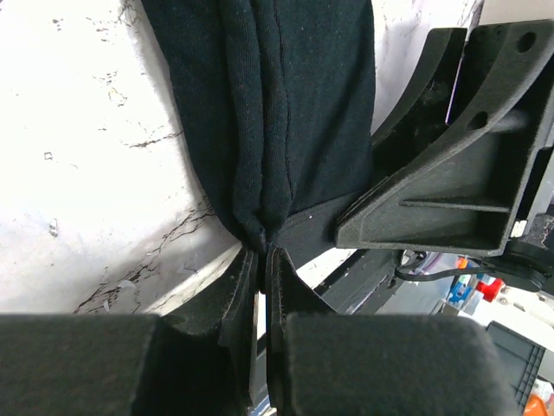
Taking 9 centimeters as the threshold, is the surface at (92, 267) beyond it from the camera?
Yes
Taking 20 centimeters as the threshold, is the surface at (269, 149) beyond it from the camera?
No
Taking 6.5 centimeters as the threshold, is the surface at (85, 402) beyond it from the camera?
No
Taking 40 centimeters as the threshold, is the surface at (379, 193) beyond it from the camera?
No
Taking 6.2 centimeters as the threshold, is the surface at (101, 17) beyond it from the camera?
Yes
